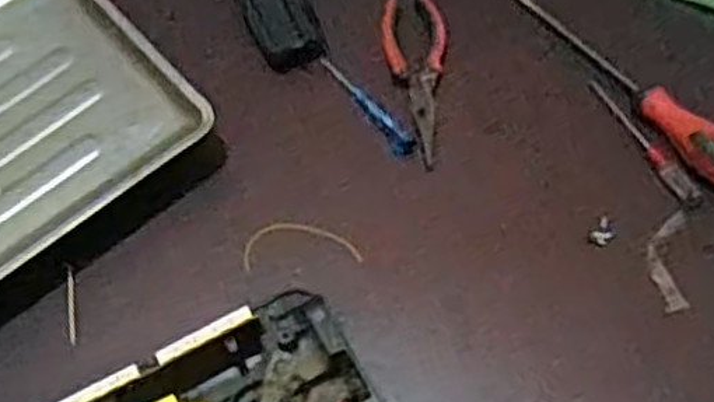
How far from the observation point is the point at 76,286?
2.280 ft

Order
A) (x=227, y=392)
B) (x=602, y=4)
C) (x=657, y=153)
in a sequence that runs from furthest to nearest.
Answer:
(x=602, y=4) → (x=657, y=153) → (x=227, y=392)

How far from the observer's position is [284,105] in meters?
0.762

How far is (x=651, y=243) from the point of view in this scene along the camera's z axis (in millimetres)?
671

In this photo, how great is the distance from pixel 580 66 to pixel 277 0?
0.249m

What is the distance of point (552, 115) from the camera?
2.422 feet

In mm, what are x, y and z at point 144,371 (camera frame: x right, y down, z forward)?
(-133, 107, 602)

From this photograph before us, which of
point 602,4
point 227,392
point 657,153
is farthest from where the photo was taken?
point 602,4

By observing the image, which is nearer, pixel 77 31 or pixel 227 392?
pixel 227 392

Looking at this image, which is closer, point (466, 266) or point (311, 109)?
point (466, 266)

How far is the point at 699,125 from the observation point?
69.1 centimetres

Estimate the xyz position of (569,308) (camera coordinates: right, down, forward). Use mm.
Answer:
(142, 72, 659)

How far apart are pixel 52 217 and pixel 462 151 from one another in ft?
1.009

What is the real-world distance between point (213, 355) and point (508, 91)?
0.311 meters

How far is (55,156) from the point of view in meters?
0.717

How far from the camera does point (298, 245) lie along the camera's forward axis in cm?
69.7

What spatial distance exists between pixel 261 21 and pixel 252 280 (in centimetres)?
23.7

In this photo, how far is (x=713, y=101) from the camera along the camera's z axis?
785 mm

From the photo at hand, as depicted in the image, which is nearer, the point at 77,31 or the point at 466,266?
the point at 466,266

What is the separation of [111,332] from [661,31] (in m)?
0.490

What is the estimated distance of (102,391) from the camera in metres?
0.595

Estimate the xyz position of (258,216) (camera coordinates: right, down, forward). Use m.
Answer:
(-0.073, 0.011, 0.717)

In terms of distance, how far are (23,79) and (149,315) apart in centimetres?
22.8
